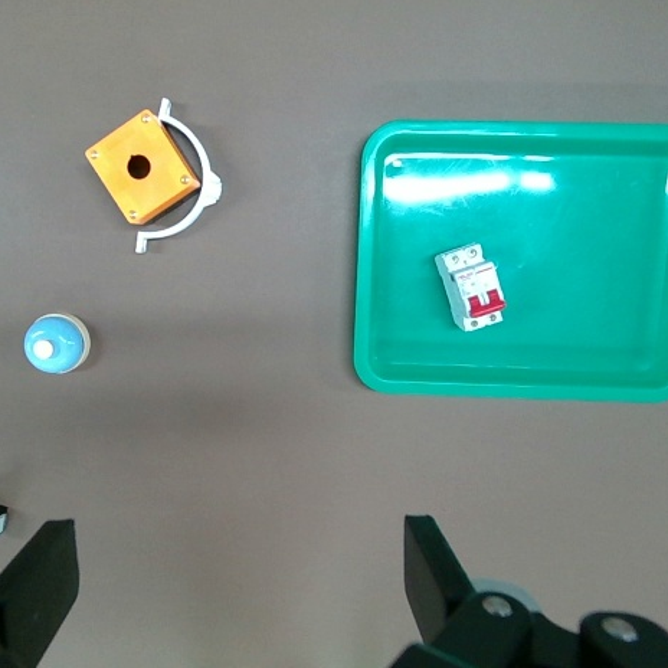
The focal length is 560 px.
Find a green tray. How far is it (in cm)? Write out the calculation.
Location: (389, 351)
Edge pixels: (533, 397), (543, 123)
Size in pixels = √((543 - 533)² + (397 - 123)²) = 274 px
True size ≈ 26.4 cm
Depth = focal length · true size / size in pixels = 560 · 26.4 / 274 = 54.0 cm
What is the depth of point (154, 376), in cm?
59.8
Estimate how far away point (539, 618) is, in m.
0.10
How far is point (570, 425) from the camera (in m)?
0.58
